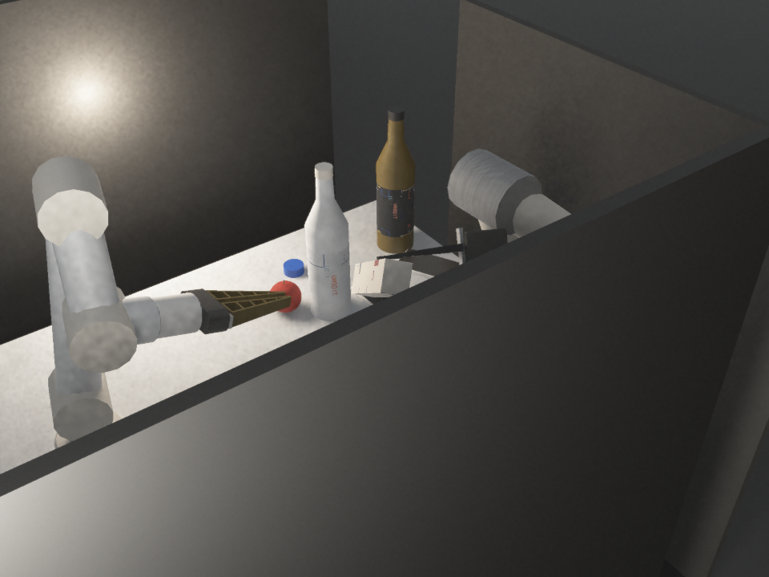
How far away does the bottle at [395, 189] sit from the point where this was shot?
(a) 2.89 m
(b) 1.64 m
b
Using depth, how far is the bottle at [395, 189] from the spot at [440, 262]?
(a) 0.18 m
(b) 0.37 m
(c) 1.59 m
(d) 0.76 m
a
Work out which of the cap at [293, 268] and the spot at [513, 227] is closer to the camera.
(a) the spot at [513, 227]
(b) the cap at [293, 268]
a
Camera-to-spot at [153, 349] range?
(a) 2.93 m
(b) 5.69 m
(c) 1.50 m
c
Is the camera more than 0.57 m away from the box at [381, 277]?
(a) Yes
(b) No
a
